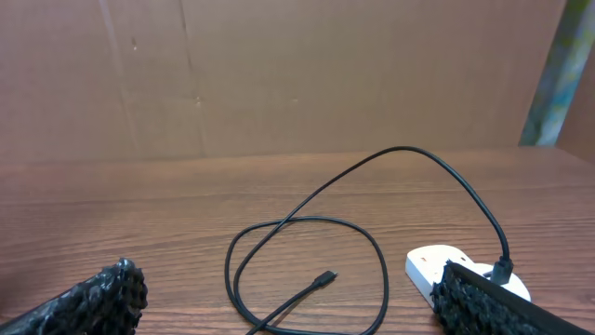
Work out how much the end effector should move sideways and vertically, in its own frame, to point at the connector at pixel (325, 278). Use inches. right 1.3 in, then down 6.7 in
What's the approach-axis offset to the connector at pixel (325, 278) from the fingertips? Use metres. 0.171 m
